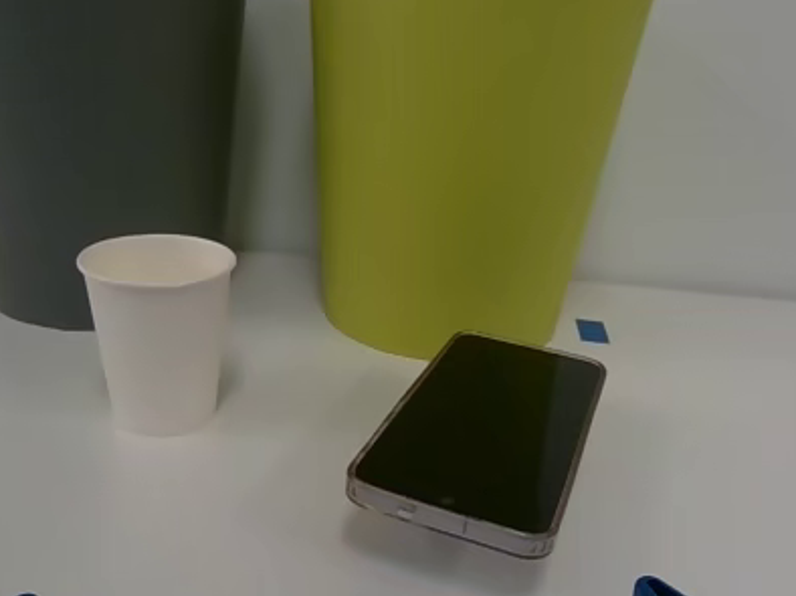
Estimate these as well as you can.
Operator: Suppose the picture is drawn on a screen starting at its bottom row. Which shows up first, the small white paper cup at (160, 322) or the black smartphone at (493, 443)?
A: the black smartphone
B: the small white paper cup
Robot: A
Operator: To move the view from the small white paper cup at (160, 322) over to the black smartphone at (493, 443), should the camera pan left or right?
A: left
B: right
Robot: B
Operator: Looking from the camera, on which side of the black smartphone at (493, 443) would you fail to find the small white paper cup at (160, 322), left or right?
A: left
B: right
Robot: B
